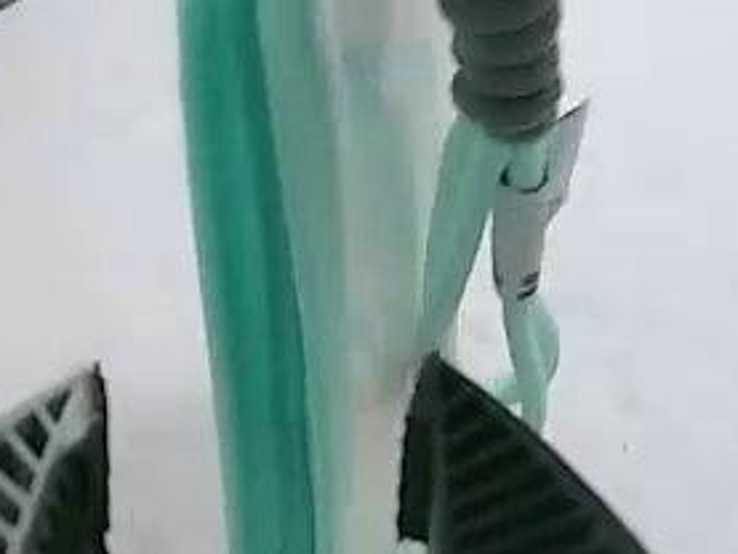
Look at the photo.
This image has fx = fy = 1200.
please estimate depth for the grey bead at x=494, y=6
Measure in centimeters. 14.7 centimeters
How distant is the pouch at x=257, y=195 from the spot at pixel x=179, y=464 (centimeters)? 20.0 centimeters
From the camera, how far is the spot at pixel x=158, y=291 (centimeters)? 37.4 centimeters
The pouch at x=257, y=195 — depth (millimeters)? 138 millimeters
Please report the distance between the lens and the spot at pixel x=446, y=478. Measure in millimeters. 114 millimeters
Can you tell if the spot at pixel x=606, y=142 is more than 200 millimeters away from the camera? yes
